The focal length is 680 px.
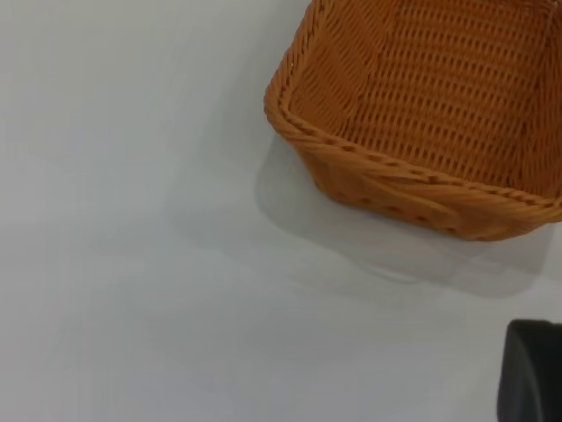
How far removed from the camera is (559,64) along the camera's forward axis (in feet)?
1.680

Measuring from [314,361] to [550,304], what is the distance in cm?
15.6

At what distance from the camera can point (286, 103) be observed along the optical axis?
15.87 inches

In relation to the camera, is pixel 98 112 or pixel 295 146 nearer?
pixel 295 146

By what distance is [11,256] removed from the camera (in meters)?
0.459

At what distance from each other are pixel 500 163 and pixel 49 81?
1.122ft

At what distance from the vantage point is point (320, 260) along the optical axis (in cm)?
45.6

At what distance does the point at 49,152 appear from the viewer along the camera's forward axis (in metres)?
0.501

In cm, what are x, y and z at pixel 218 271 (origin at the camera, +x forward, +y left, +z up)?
(45.3, 4.1, -4.0)

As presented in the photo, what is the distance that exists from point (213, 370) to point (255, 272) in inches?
2.77

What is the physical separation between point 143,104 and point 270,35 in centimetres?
12.1

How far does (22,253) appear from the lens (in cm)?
46.0

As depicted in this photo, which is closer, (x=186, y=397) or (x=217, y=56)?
(x=186, y=397)

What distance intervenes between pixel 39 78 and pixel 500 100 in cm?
35.0

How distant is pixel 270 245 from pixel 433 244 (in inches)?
4.33

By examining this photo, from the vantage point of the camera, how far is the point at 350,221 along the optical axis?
47.2 centimetres

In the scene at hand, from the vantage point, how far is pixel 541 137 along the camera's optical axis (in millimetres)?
475

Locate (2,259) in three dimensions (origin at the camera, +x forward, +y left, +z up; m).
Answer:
(0.457, 0.182, -0.032)

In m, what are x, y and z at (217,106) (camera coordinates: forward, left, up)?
(0.524, 0.049, 0.080)

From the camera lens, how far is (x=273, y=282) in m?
0.448
